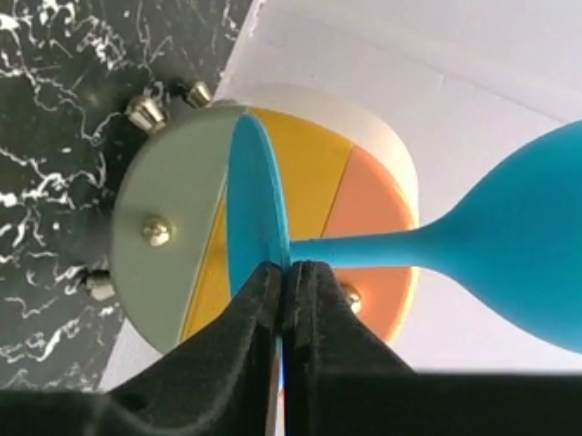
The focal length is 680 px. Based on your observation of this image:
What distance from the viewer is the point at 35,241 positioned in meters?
0.459

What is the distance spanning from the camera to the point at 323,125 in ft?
1.615

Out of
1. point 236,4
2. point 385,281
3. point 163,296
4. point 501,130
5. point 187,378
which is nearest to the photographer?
point 187,378

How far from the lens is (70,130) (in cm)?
45.1

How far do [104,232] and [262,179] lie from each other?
44.1 cm

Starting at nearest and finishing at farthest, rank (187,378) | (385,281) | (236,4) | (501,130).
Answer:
(187,378), (385,281), (236,4), (501,130)

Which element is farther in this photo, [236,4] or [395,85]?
[395,85]

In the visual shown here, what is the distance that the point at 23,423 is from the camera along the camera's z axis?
33mm

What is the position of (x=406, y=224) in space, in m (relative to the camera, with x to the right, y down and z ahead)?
(0.083, 0.004, 0.490)

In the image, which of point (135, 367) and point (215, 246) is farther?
point (135, 367)

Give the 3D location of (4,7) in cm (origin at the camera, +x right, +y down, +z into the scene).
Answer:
(-14.0, -10.3, 33.4)

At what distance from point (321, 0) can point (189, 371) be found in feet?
2.518

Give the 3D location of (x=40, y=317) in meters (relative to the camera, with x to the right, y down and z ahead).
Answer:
(-0.184, 0.073, 0.514)

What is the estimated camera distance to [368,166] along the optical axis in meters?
0.482

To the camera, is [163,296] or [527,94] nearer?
[163,296]

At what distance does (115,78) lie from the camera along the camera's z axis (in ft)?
1.594

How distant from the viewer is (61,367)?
59.5 cm

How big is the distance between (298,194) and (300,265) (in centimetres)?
36.4

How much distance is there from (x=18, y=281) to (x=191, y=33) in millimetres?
273

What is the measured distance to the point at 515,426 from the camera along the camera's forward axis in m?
0.032

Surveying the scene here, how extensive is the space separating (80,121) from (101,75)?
3.5cm

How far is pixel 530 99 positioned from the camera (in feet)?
2.557

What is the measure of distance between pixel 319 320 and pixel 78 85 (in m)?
0.378
